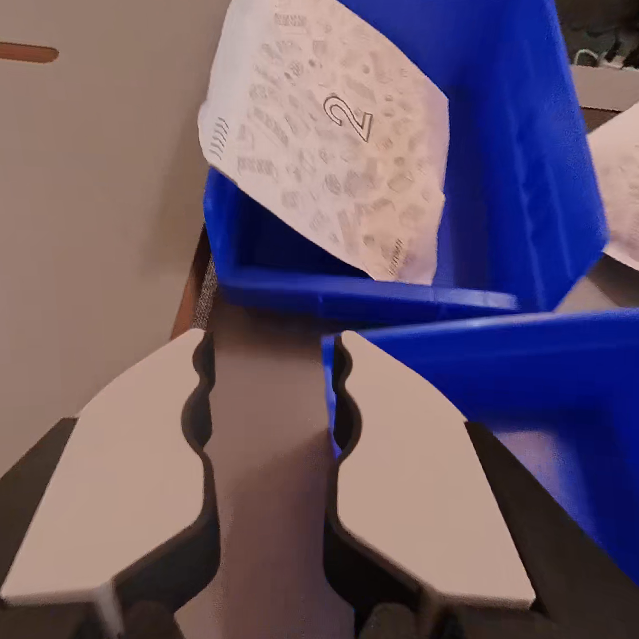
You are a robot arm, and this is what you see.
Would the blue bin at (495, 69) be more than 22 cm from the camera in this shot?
yep
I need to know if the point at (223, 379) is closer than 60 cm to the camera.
yep
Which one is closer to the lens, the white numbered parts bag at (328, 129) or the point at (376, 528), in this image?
point at (376, 528)
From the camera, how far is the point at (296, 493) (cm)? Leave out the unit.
27.2
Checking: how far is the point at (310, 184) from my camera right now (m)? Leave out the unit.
0.301
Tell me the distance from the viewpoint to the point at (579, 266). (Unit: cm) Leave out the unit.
27.6
